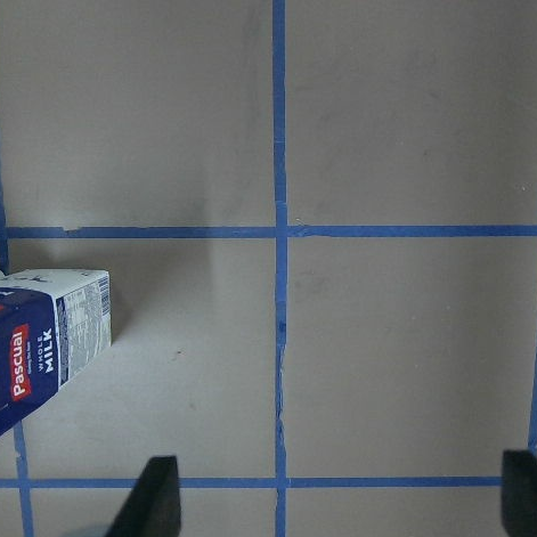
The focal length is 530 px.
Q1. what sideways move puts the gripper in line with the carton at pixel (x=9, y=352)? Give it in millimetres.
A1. left 182

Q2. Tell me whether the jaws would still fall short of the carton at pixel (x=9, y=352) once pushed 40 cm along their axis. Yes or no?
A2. no

